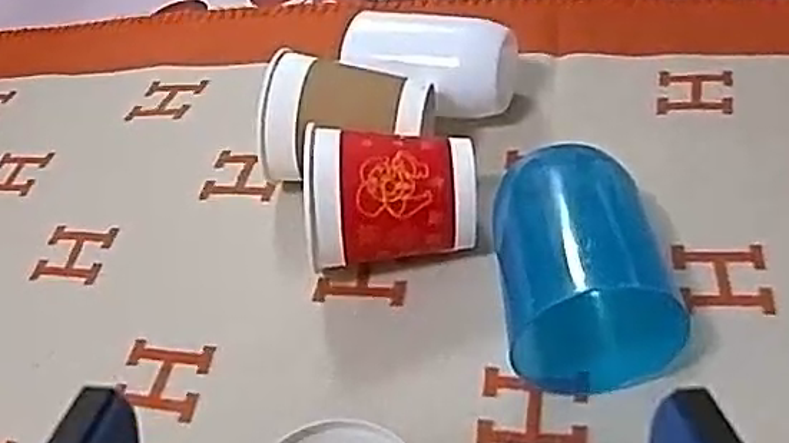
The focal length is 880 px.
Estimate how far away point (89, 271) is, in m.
0.466
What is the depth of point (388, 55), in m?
0.488
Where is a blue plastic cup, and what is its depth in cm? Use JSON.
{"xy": [587, 280], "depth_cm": 32.2}
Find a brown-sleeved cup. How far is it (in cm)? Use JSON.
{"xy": [341, 101], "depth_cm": 45.0}
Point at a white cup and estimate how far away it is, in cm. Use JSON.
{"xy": [434, 58], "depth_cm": 48.2}
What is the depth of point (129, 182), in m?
0.525
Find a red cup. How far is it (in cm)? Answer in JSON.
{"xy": [391, 197], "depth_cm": 39.6}
